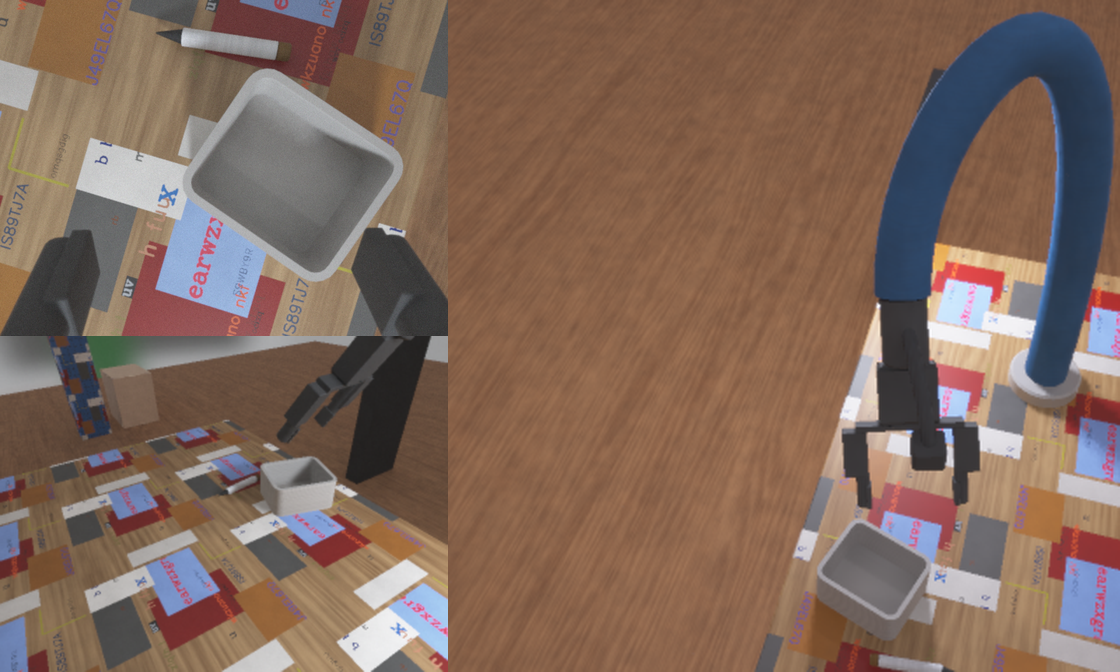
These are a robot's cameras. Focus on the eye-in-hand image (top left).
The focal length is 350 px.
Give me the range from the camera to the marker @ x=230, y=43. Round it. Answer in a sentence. The marker @ x=230, y=43 is at a depth of 9 in.
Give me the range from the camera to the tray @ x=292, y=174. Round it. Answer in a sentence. The tray @ x=292, y=174 is at a depth of 9 in.
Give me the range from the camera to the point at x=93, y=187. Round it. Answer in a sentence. The point at x=93, y=187 is at a depth of 10 in.
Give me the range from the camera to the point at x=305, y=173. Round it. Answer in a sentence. The point at x=305, y=173 is at a depth of 9 in.
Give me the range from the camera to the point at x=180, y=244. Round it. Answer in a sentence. The point at x=180, y=244 is at a depth of 10 in.
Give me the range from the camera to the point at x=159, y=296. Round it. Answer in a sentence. The point at x=159, y=296 is at a depth of 10 in.
